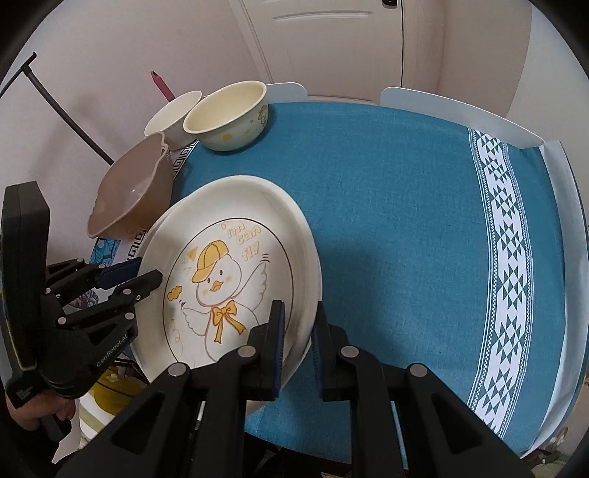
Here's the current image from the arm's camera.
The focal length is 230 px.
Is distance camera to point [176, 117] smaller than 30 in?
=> yep
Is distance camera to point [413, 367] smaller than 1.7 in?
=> nope
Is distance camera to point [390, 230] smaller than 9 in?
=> yep
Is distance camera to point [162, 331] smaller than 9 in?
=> yep
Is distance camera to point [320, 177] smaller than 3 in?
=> nope
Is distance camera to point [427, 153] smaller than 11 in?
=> yep
